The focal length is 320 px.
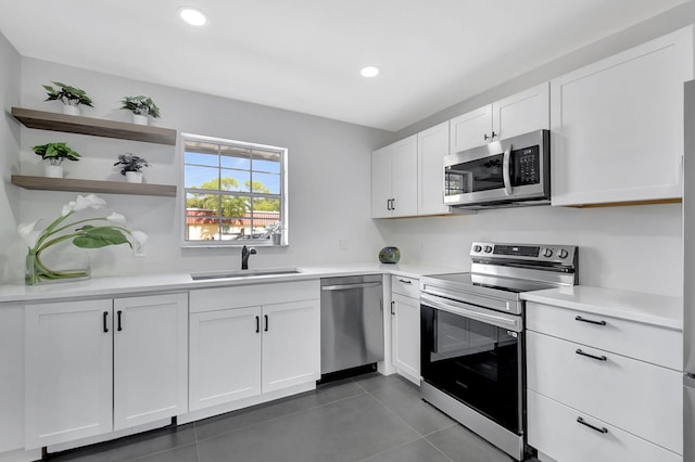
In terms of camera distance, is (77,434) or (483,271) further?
(483,271)

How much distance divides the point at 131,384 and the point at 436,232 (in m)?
2.77

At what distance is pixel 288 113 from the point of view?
324cm

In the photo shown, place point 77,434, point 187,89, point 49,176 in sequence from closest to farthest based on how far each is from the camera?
point 77,434
point 49,176
point 187,89

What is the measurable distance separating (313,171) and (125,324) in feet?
6.98

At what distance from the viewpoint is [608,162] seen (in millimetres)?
1723

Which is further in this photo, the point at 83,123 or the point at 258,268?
the point at 258,268

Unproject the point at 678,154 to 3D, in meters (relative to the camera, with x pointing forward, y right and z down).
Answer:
(1.48, 1.55, -0.36)

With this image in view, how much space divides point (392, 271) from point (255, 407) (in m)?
1.55

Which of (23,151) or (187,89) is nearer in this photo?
(23,151)

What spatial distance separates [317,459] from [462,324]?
4.01ft

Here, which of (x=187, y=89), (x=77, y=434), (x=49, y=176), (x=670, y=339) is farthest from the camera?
(x=187, y=89)

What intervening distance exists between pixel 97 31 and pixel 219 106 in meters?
1.01

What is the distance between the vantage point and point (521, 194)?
2072 millimetres

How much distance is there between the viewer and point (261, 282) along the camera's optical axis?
240cm

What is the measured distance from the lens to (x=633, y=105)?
64.0 inches

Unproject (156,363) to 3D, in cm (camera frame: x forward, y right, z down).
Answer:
(205, -124, 86)

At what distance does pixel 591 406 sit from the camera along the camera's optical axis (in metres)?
1.54

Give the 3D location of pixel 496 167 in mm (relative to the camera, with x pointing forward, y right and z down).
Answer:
(2232, 1054, -449)

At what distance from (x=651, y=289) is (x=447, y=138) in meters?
1.69

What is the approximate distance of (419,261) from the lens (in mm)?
3463

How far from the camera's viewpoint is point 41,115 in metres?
2.16

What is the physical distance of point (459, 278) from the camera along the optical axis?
245 centimetres
